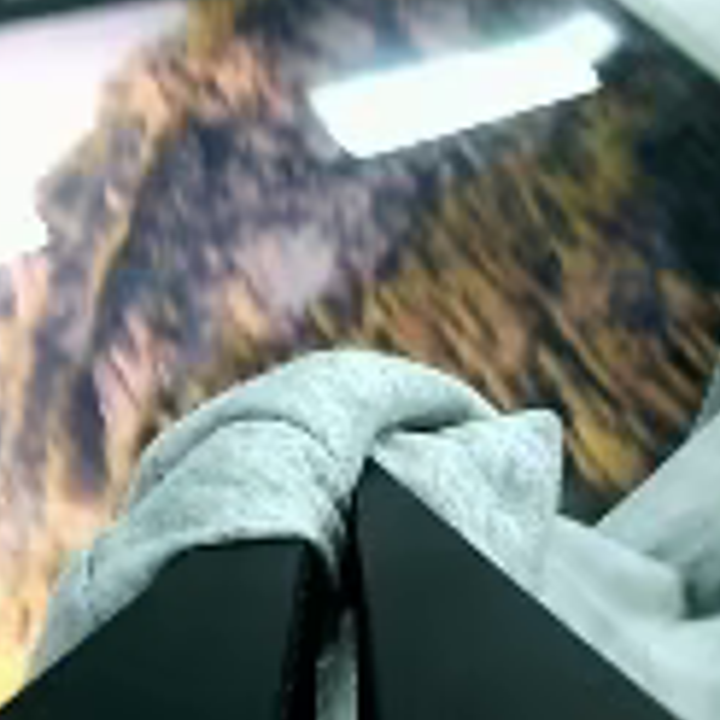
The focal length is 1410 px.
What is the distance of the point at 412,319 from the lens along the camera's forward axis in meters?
0.985

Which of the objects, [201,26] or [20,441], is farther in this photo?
[201,26]

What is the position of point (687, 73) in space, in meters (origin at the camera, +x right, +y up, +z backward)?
(0.301, 0.264, -1.287)

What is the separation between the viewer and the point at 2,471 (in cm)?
82.7

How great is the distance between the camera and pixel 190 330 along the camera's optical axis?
93.3cm

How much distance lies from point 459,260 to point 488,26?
12.99 inches

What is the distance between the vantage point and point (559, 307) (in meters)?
1.025

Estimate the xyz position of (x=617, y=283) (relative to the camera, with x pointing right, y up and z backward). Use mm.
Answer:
(193, 57, -1058)

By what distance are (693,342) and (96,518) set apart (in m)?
0.459

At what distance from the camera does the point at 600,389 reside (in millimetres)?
973

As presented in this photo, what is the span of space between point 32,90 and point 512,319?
1.335 feet

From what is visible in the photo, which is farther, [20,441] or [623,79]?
[623,79]

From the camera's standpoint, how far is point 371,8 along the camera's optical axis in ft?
4.097

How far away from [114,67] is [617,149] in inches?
16.63

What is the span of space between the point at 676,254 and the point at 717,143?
17.4cm

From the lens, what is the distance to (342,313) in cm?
97.4

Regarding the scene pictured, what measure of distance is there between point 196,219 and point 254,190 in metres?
0.058

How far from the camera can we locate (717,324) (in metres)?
1.050

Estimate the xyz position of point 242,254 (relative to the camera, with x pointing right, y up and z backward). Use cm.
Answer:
(-8.3, 7.5, -99.2)

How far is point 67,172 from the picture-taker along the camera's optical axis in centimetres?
101.5
